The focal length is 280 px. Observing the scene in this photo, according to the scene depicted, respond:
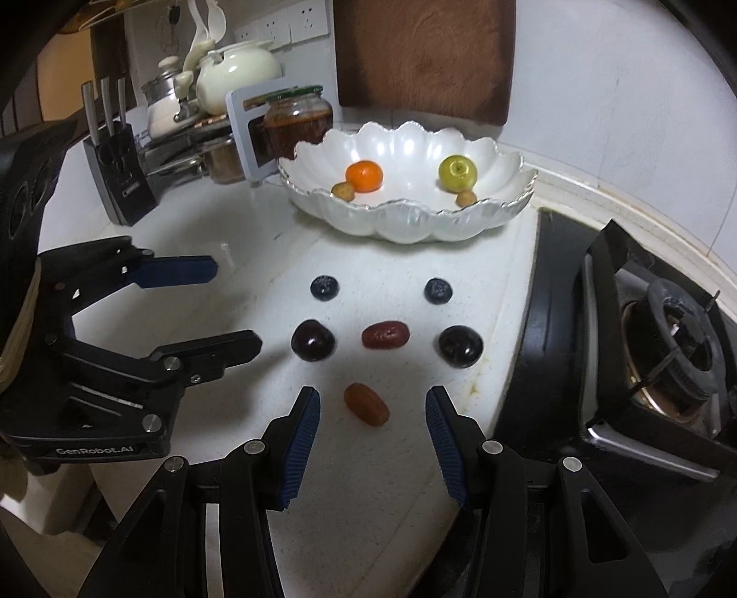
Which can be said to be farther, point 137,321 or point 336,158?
point 336,158

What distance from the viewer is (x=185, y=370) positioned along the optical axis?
95 mm

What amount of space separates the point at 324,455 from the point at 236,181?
47.5 centimetres

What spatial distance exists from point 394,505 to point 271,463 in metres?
0.091

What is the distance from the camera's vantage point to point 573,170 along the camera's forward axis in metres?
0.292

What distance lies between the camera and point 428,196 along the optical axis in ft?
1.027

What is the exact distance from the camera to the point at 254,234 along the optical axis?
29.7 cm

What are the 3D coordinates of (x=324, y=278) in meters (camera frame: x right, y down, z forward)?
(-0.038, -0.030, 0.221)

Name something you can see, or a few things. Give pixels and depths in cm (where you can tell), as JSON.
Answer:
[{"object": "small orange-brown fruit", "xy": [365, 404], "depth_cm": 15.4}, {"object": "red date", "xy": [384, 334], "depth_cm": 18.3}, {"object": "knife block", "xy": [118, 183]}, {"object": "black gas stove", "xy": [645, 349]}, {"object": "white scalloped bowl", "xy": [415, 225], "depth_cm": 20.2}, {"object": "teapot", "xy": [236, 73]}]

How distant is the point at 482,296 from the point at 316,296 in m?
0.133

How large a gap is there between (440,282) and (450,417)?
138mm

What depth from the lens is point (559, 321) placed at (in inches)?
7.58

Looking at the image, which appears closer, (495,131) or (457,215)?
(457,215)

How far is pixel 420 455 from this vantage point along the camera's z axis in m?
0.144

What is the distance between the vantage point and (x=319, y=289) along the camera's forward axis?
217 millimetres

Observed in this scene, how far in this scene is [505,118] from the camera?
27.4cm

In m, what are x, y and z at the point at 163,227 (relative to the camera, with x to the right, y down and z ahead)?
(-0.340, -0.143, 0.352)

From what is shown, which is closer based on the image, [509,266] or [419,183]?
[509,266]
